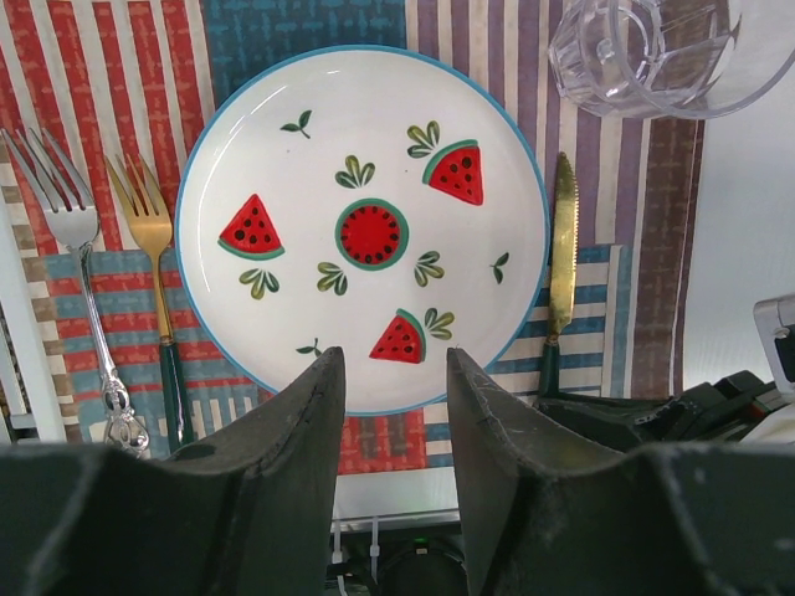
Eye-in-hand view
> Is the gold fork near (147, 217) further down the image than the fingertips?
No
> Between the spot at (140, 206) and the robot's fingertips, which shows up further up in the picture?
The spot at (140, 206)
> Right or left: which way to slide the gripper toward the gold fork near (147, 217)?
Left
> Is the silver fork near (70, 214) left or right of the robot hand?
Left
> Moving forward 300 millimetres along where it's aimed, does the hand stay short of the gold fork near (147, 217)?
No
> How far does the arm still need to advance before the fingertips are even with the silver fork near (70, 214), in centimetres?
12.6 centimetres
